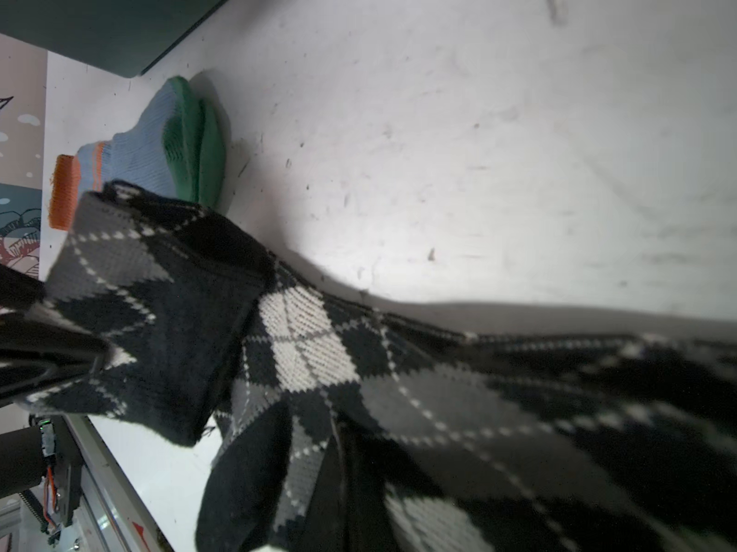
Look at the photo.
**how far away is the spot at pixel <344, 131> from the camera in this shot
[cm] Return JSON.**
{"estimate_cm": 10.3}

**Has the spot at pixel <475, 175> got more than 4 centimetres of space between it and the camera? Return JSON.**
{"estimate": true}

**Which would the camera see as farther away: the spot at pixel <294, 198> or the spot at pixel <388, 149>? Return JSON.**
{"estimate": "spot at pixel <294, 198>"}

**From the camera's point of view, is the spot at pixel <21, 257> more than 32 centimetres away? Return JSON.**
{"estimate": true}

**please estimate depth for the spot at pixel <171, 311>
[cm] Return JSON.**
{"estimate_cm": 9.8}

